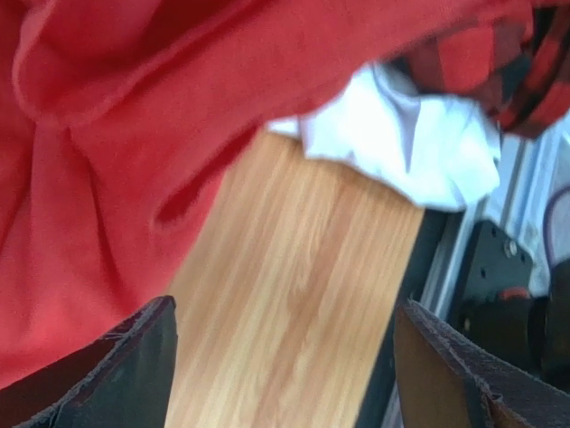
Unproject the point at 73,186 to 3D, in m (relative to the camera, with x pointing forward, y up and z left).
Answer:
(0.277, 0.013, 0.099)

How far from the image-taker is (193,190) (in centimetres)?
25.8

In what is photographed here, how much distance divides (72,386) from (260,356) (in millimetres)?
263

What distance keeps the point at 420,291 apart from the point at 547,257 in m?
0.151

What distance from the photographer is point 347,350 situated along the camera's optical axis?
382 mm

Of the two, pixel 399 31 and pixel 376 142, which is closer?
pixel 399 31

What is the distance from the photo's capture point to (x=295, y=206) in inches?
15.18

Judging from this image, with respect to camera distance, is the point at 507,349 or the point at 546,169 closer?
the point at 507,349

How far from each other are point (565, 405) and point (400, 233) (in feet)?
1.158

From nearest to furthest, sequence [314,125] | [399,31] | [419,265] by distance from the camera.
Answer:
1. [399,31]
2. [314,125]
3. [419,265]

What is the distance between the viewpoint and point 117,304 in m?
0.271

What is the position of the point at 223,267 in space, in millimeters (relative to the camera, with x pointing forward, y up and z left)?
(345, -32, 36)

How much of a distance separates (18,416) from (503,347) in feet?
1.216

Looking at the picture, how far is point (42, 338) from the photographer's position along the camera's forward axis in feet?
0.822

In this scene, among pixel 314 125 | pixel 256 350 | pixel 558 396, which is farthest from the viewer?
pixel 314 125

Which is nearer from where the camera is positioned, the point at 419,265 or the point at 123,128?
the point at 123,128

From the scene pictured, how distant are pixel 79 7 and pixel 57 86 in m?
0.035

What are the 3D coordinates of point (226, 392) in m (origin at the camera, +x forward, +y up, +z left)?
(0.327, -0.101, 0.033)

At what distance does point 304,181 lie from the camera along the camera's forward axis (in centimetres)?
39.4

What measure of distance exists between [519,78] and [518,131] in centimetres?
7.1

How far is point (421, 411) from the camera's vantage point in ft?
0.385

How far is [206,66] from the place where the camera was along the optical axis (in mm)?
205

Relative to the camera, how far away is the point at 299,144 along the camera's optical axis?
0.399 metres
